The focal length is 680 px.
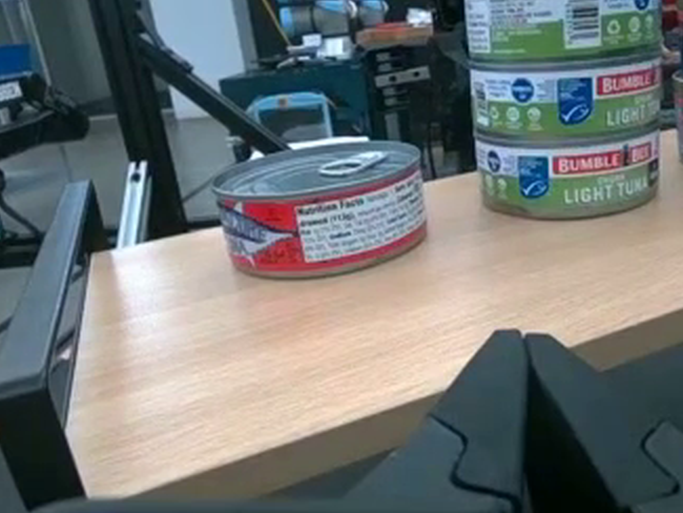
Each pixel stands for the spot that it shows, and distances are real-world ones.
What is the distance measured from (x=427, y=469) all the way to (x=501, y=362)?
0.030m

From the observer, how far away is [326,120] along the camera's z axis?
2806mm

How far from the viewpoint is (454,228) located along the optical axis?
0.285m

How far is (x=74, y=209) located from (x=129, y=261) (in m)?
0.041

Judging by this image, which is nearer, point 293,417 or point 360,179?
point 293,417

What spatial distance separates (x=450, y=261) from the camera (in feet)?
0.822

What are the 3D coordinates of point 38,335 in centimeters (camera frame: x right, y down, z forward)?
(-6.5, 1.7, 16.3)

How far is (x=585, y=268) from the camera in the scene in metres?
0.226

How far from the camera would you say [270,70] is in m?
2.896

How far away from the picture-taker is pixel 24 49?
4602mm

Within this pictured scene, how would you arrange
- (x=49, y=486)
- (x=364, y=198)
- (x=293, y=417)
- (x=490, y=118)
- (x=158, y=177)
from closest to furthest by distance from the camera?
(x=49, y=486)
(x=293, y=417)
(x=364, y=198)
(x=490, y=118)
(x=158, y=177)

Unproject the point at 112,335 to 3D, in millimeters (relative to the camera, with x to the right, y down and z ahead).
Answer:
(-73, 26, 241)

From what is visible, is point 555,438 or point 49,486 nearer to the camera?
point 555,438

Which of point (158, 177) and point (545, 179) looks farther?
point (158, 177)

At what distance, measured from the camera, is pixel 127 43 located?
744mm

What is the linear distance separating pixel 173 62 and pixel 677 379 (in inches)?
23.15

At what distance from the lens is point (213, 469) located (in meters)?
0.160

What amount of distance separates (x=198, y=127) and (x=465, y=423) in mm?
5536

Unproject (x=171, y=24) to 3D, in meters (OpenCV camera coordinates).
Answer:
(-1.219, -1.717, 5.253)

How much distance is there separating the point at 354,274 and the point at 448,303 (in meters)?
0.048

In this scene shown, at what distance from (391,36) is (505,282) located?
2.864 meters

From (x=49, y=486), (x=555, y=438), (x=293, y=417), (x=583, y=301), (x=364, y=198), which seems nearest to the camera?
(x=555, y=438)

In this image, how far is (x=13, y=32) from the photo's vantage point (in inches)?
187.85
